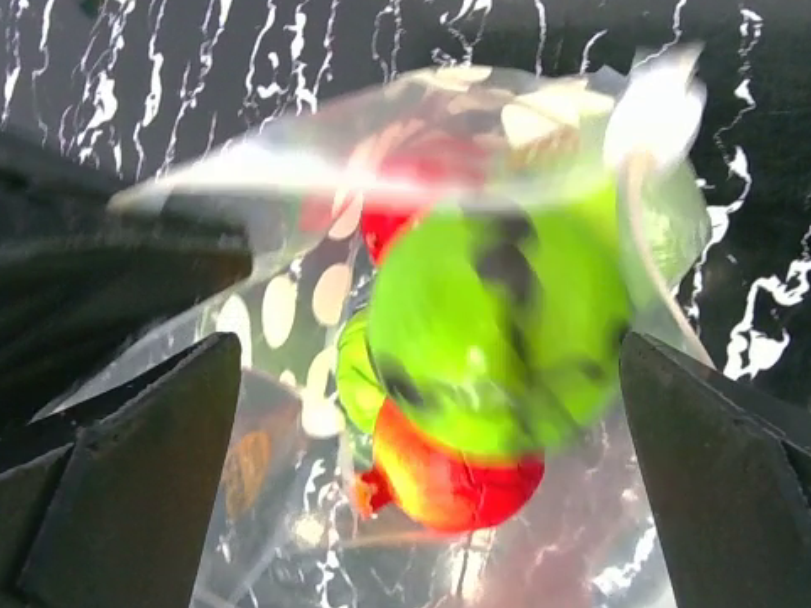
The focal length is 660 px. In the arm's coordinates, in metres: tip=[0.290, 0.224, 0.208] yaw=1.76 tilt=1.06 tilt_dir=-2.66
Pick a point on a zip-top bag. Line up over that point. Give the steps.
Zip-top bag: at (282, 312)
Going straight down, the gripper lands at: (485, 349)
Gap right in the picture ≈ -0.205 m
Gap up in the picture ≈ 0.022 m
Picture right, in the arm's axes = (cos(yaw), sin(yaw)) = (cos(1.76), sin(1.76)) = (-0.188, 0.982)
Picture up, in the arm's axes = (-sin(yaw), cos(yaw)) = (-0.982, -0.188)
Move = gap right · picture right + gap up · picture up = -0.205 · (-0.188, 0.982) + 0.022 · (-0.982, -0.188) = (0.017, -0.205) m
Goal = tip + move = (0.290, 0.224) + (0.017, -0.205) = (0.307, 0.019) m
Length of the move = √(0.017² + (-0.205)²) = 0.206 m
Lined up to begin with (within 0.02 m)? 0.206 ≥ 0.02, so no
